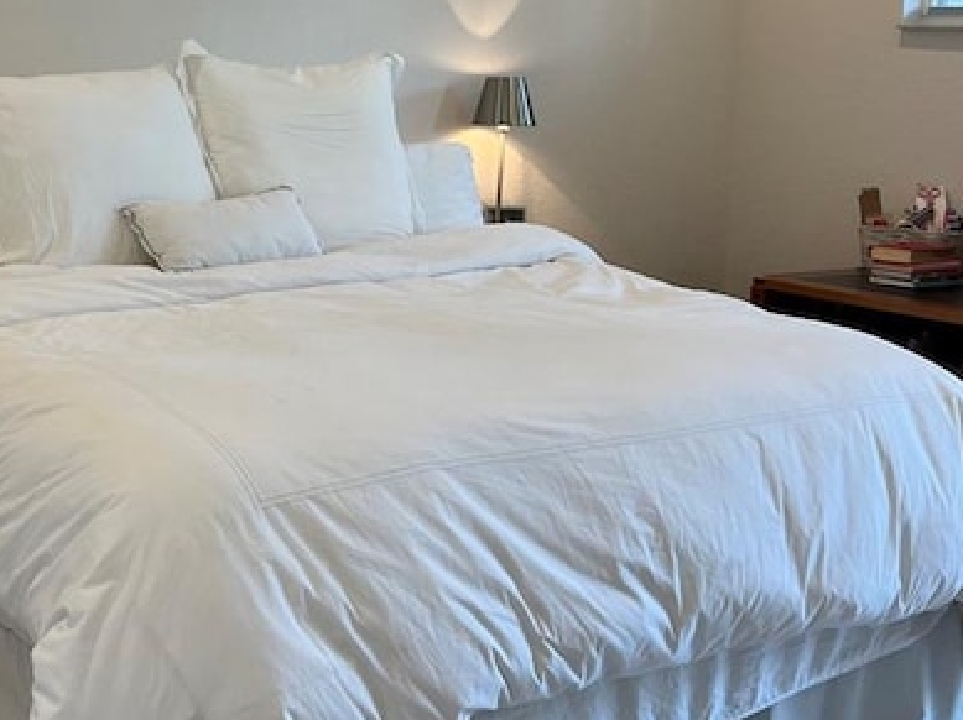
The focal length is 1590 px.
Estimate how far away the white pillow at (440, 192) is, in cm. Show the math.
Edge pixels: (438, 141), (449, 231)
Physical size ~ 23.0 cm
Apparent size = sqrt((449 - 438)**2 + (231 - 141)**2) = 91 px
Distance from the camera = focal length * physical size / apparent size = 1590 * 23.0 / 91 = 401.9 cm
